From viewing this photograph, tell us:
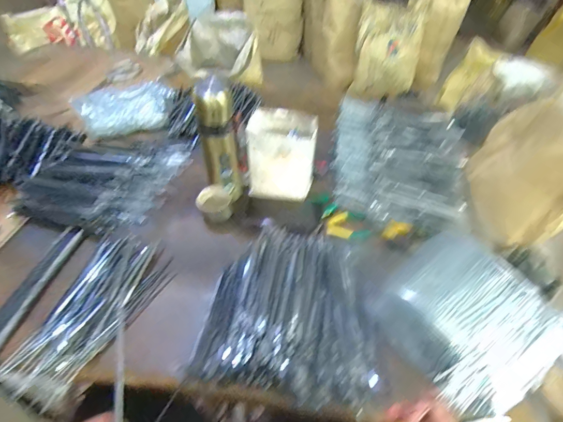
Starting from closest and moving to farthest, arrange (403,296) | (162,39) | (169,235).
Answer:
(403,296) < (169,235) < (162,39)

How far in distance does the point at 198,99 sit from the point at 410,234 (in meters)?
0.45

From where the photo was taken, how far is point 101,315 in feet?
1.68

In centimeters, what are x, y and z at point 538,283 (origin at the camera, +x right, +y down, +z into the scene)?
(87.6, 24.7, 105.7)

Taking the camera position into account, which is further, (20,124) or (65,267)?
(20,124)

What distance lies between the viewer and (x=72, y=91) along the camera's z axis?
1055 mm

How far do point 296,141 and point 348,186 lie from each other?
0.565 feet

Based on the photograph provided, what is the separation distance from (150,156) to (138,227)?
181mm

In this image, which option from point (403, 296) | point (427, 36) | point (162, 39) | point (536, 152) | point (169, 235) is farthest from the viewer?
point (427, 36)

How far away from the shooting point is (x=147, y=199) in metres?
0.67

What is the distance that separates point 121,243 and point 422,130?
0.63 metres

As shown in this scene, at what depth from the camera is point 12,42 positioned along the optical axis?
4.321 feet

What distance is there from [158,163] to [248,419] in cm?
65.6

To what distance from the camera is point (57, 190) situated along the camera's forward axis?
65.9 centimetres

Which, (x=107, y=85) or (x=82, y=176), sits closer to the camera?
(x=82, y=176)

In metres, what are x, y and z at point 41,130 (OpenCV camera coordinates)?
(-0.503, -0.170, 0.740)

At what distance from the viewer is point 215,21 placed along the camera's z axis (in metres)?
1.35

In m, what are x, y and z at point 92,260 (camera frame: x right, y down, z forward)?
(-0.305, 0.081, 0.562)

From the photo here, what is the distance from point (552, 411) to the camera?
659 mm

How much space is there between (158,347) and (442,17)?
2561 mm

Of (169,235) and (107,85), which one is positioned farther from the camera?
(107,85)

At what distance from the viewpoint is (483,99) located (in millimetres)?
1345

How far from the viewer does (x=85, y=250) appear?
0.59 meters
